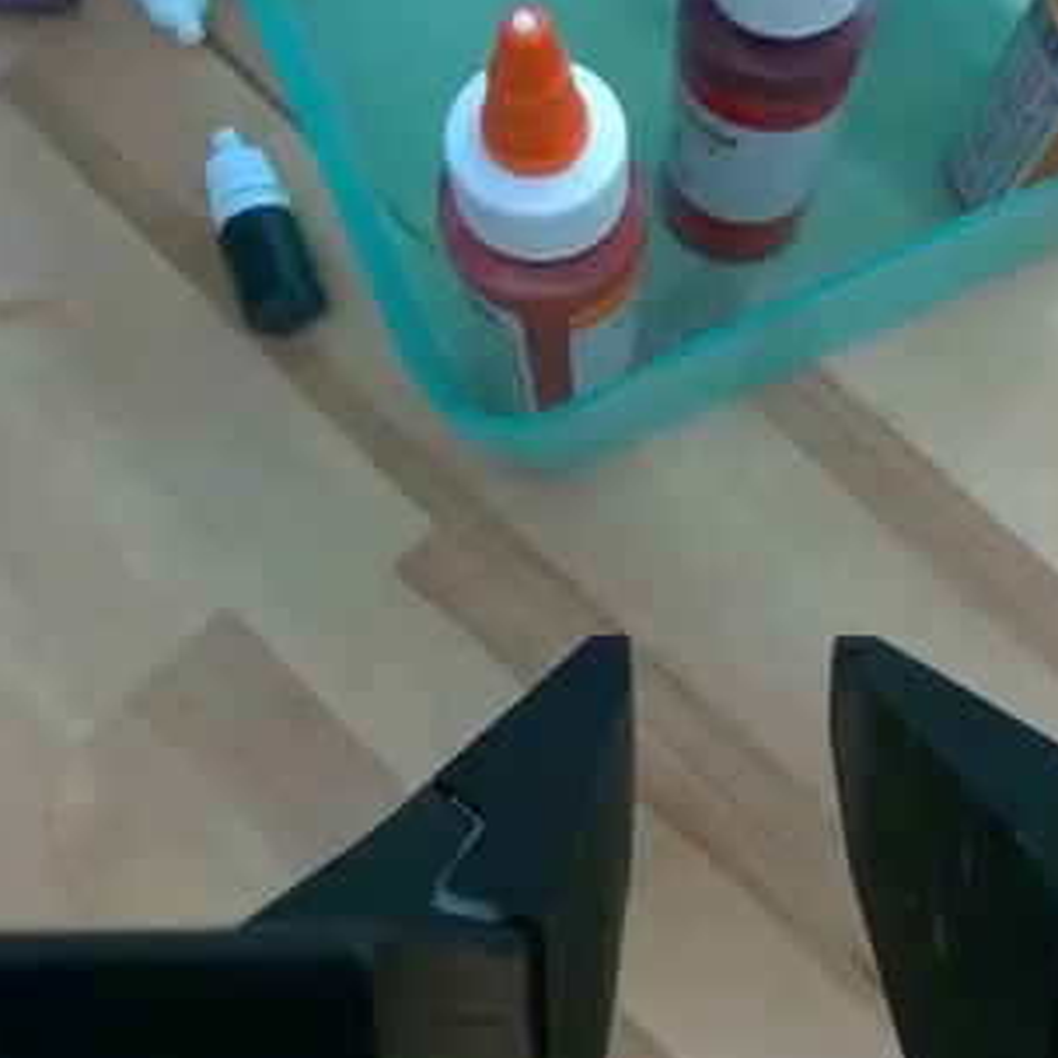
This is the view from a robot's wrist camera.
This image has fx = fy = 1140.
- I need the width of the orange cap at column 532, row 106. Answer in centimeters.
- 1.2cm.
- which is deeper the red-capped bottle at column 773, row 1 or the orange cap at column 532, row 106
- The red-capped bottle.
- Please determine how far apart the red-capped bottle at column 773, row 1 and the orange cap at column 532, row 106 are. Answer in centimeters.
- 5.1cm.
